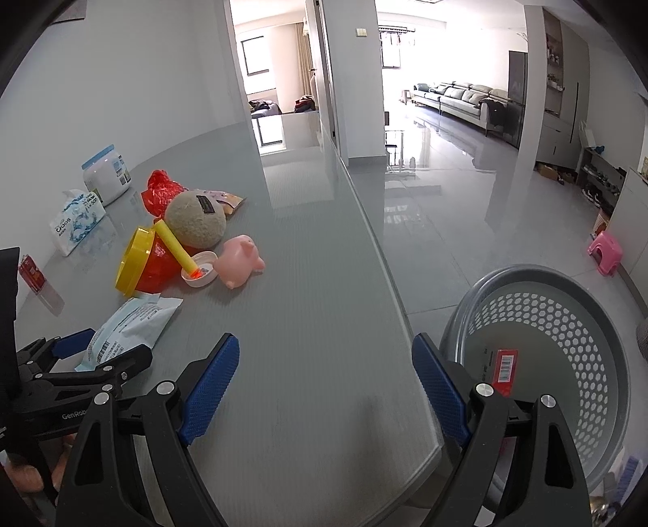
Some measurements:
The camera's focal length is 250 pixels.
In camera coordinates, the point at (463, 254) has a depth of 125.6cm.
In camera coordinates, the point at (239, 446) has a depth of 12.0cm.
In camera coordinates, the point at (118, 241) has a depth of 31.6cm.
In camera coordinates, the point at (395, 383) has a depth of 14.1cm.
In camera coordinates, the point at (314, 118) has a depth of 70.2cm.
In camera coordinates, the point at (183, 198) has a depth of 21.4cm.
